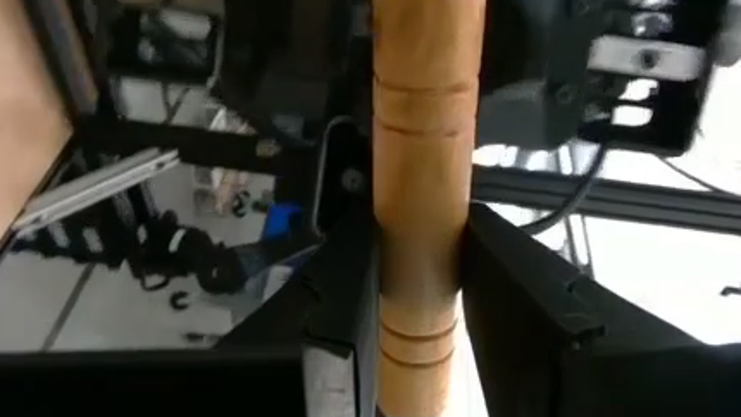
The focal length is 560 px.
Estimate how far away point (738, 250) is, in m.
2.989
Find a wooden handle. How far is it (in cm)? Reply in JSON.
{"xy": [429, 7], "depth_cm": 7.9}
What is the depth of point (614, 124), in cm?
18.4
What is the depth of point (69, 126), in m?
0.544
